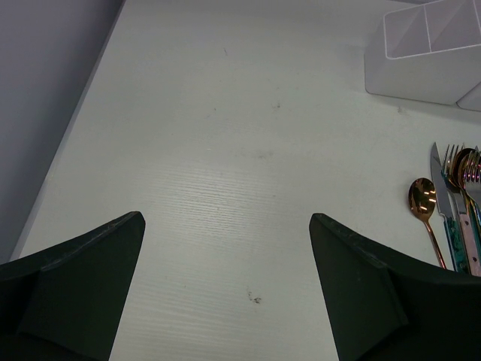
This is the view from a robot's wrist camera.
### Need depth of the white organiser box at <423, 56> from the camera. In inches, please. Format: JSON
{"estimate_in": 14.9}

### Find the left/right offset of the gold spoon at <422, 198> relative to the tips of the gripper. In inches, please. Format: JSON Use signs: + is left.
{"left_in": -9.4}

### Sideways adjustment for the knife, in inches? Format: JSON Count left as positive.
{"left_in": -11.0}

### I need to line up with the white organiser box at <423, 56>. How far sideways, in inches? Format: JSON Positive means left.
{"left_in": -9.7}

